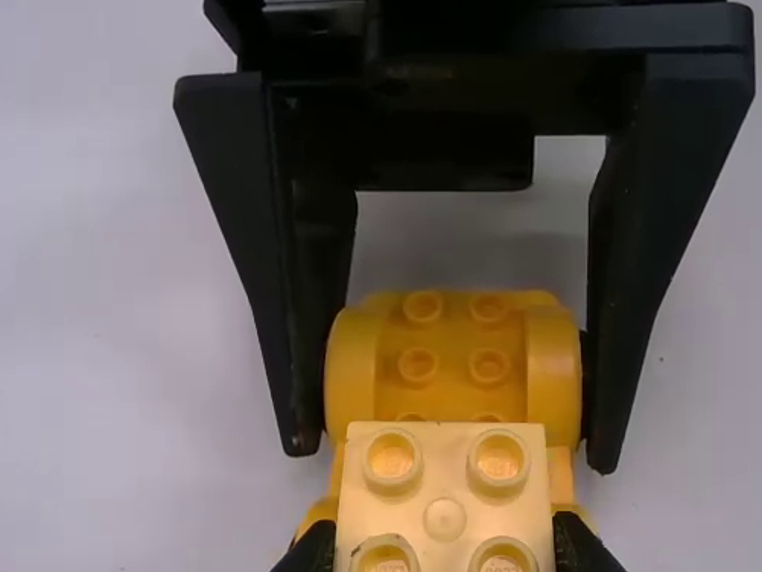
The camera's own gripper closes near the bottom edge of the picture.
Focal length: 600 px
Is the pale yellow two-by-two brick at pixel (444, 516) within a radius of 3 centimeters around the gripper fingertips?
Yes.
